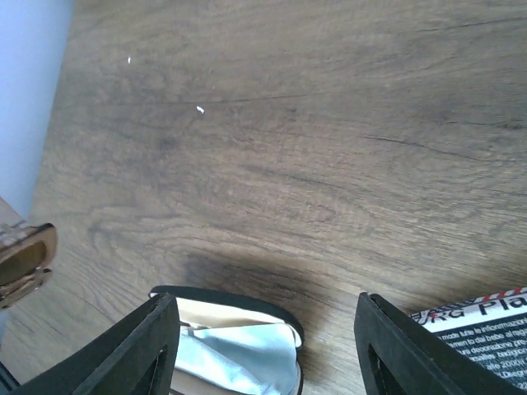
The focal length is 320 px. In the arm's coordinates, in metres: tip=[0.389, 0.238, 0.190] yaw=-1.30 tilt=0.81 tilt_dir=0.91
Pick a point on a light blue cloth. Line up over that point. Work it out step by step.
Light blue cloth: at (245, 360)
Where the gripper would land: (391, 280)
Error right in the picture ≈ -0.122 m
Error up in the picture ≈ -0.072 m
Picture right, in the arm's axes = (cos(yaw), sin(yaw)) = (cos(-1.30), sin(-1.30)) = (0.267, -0.964)
Picture up, in the arm's axes = (-sin(yaw), cos(yaw)) = (0.964, 0.267)
Move = error right × picture right + error up × picture up = -0.122 × (0.267, -0.964) + (-0.072) × (0.964, 0.267) = (-0.102, 0.098) m
Goal = tip + move = (0.389, 0.238) + (-0.102, 0.098) = (0.287, 0.336) m
Length of the move = √((-0.102)² + 0.098²) = 0.141 m
Lined up before the move (within 0.02 m)? 0.141 ≥ 0.02, so no
